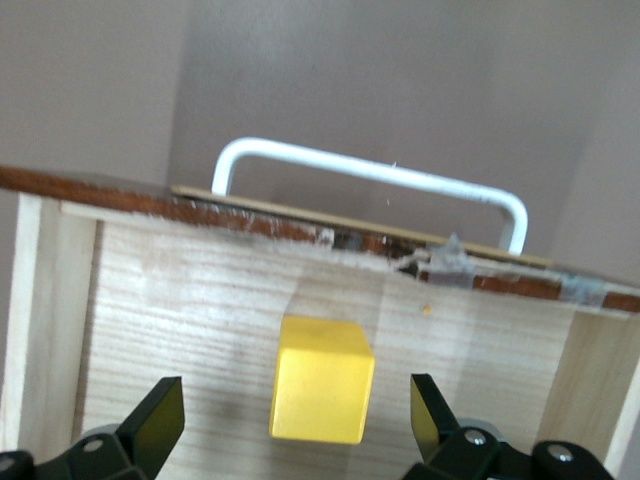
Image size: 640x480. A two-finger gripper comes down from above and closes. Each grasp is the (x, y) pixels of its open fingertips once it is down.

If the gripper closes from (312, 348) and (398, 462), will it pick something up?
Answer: No

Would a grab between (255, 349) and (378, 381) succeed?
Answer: Yes

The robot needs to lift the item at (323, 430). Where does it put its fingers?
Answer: [[255, 361], [379, 375]]

